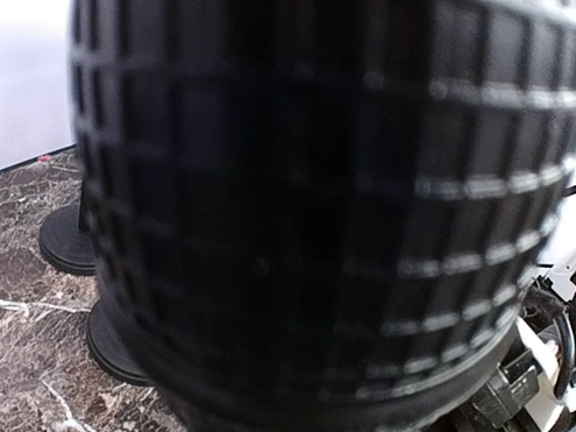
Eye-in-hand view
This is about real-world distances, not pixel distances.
Input: I'd like to know the distance between pixel (5,168) and pixel (227,316). No need to be exact. Answer in a sentence.
Output: The distance is about 60 cm.
Input: Pixel (206,354) vs pixel (93,352), which is nearer the lens? Tell me briefly.
Output: Looks like pixel (206,354).
Input: From this vantage point, how far off is pixel (148,242)? No need to be exact. Tell me briefly.
Output: Roughly 4 cm.
Input: Tell me the distance from the viewpoint to pixel (227,316). No need to be exact. Answer in a sentence.
Output: Pixel (227,316) sits about 4 cm away.
Input: Estimate depth: pixel (5,168). No need to be exact. Tell me briefly.
Output: Approximately 48 cm.
Input: Pixel (154,316) is how far from the camera? No need to be exact. Answer in a sentence.
Output: It's about 5 cm away.
Input: What's the as-the-crow-flies distance from pixel (206,354) to pixel (93,352)? No need to be exact. Tell me briefly.
Output: Approximately 33 cm.
